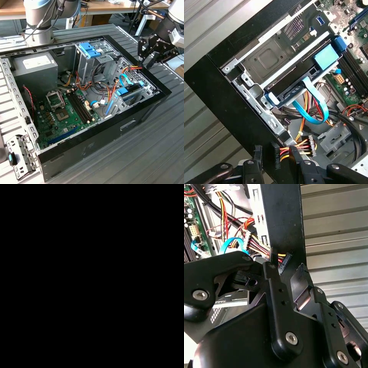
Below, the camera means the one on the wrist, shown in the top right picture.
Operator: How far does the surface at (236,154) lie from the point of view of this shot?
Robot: The camera sees the surface at (236,154) at a depth of 33.9 cm.
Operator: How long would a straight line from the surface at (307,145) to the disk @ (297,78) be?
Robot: The vector from the surface at (307,145) to the disk @ (297,78) has a length of 8.0 cm.
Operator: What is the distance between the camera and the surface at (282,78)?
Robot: From where the picture was taken, the surface at (282,78) is about 18.5 cm away.
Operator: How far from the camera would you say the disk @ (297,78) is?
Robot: Looking through the camera, the disk @ (297,78) is about 18.8 cm away.
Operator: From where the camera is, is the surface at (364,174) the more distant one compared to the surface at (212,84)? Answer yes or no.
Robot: yes
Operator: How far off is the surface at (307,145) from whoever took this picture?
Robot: The surface at (307,145) appears at a camera distance of 17.9 cm.
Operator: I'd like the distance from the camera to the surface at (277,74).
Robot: The surface at (277,74) lies at roughly 18.3 cm from the camera.
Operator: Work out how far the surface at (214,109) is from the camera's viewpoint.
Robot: The estimated depth of the surface at (214,109) from the camera is 15.6 cm.
